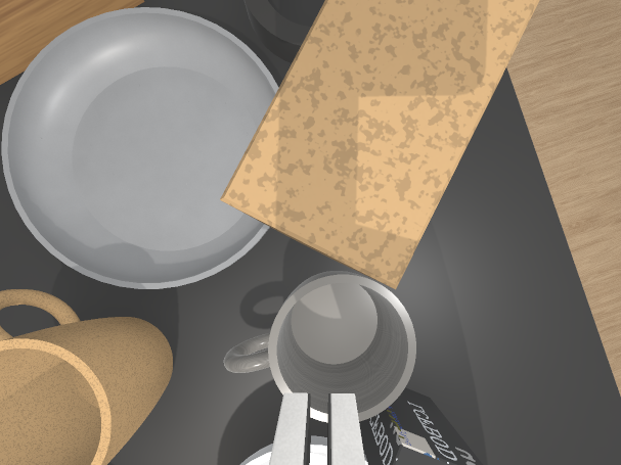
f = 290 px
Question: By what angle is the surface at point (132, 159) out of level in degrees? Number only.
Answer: 0

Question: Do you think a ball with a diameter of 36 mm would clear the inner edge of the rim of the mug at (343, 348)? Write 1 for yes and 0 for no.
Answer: 1

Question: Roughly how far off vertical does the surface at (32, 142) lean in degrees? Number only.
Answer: 38

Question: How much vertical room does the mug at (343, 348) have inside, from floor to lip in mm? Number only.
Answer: 66

